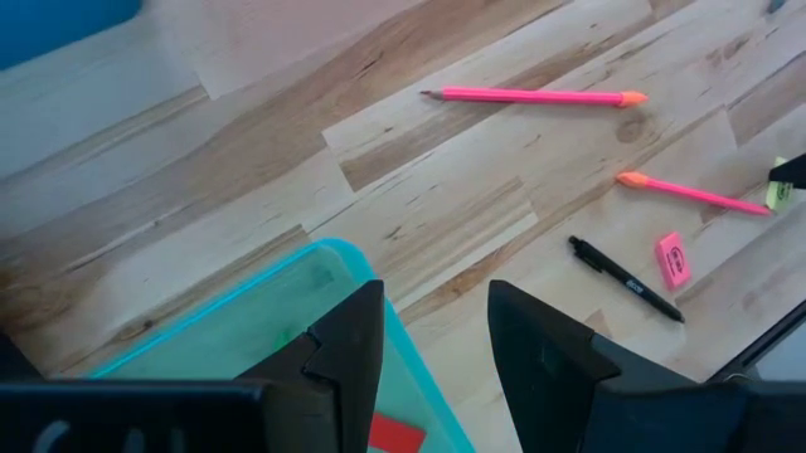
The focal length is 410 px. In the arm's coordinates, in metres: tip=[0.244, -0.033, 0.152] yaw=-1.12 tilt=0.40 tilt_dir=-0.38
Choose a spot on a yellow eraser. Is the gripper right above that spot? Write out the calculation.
Yellow eraser: pixel (778, 190)
Where the gripper would land: (346, 237)
Error right in the image ≈ 0.409 m
Error up in the image ≈ 0.031 m
Image right, in the arm's axes = (cos(yaw), sin(yaw)) = (cos(-1.12), sin(-1.12)) = (0.436, -0.900)
Image up, in the arm's axes = (-sin(yaw), cos(yaw)) = (0.900, 0.436)
Move = error right × image right + error up × image up = 0.409 × (0.436, -0.900) + 0.031 × (0.900, 0.436) = (0.206, -0.355) m
Goal = tip + move = (0.244, -0.033) + (0.206, -0.355) = (0.450, -0.388) m
Length of the move = √(0.206² + (-0.355)²) = 0.410 m
Lined up (within 0.02 m)? 0.410 ≥ 0.02, so no
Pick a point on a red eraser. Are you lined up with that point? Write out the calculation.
Red eraser: pixel (673, 262)
Where the gripper would land: (346, 237)
Error right in the image ≈ 0.280 m
Error up in the image ≈ -0.031 m
Image right, in the arm's axes = (cos(yaw), sin(yaw)) = (cos(-1.12), sin(-1.12)) = (0.436, -0.900)
Image up, in the arm's axes = (-sin(yaw), cos(yaw)) = (0.900, 0.436)
Move = error right × image right + error up × image up = 0.280 × (0.436, -0.900) + (-0.031) × (0.900, 0.436) = (0.094, -0.266) m
Goal = tip + move = (0.244, -0.033) + (0.094, -0.266) = (0.338, -0.299) m
Length of the move = √(0.094² + (-0.266)²) = 0.282 m
Lined up (within 0.02 m)? 0.282 ≥ 0.02, so no
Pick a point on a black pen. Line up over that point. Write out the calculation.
Black pen: pixel (586, 252)
Where the gripper would land: (346, 237)
Error right in the image ≈ 0.189 m
Error up in the image ≈ -0.018 m
Image right, in the arm's axes = (cos(yaw), sin(yaw)) = (cos(-1.12), sin(-1.12)) = (0.436, -0.900)
Image up, in the arm's axes = (-sin(yaw), cos(yaw)) = (0.900, 0.436)
Move = error right × image right + error up × image up = 0.189 × (0.436, -0.900) + (-0.018) × (0.900, 0.436) = (0.066, -0.178) m
Goal = tip + move = (0.244, -0.033) + (0.066, -0.178) = (0.310, -0.211) m
Length of the move = √(0.066² + (-0.178)²) = 0.190 m
Lined up already (within 0.02 m)? 0.190 ≥ 0.02, so no
